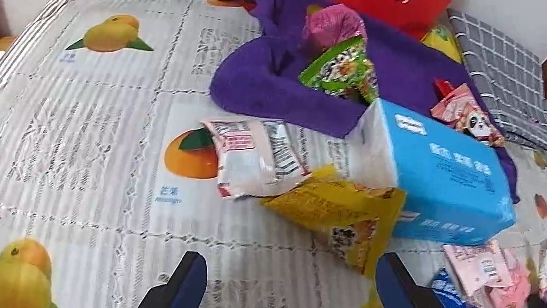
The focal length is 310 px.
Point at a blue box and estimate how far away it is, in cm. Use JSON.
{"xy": [442, 176], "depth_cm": 20.1}
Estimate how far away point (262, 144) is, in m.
0.207
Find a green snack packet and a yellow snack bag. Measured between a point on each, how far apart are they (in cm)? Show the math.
Green snack packet: pixel (342, 71), depth ~ 25.6 cm
Yellow snack bag: pixel (342, 216), depth ~ 17.6 cm
Offset across the image ~ 11.7 cm
Depth offset = 25.6 - 17.6 = 8.0 cm
Straight-line distance = sqrt(offset across the image**2 + depth offset**2) = sqrt(11.7**2 + 8.0**2) = 14.2 cm
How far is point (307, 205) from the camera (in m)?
0.187
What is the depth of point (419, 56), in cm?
40.5
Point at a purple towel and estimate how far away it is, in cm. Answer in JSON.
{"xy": [257, 81], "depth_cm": 22.2}
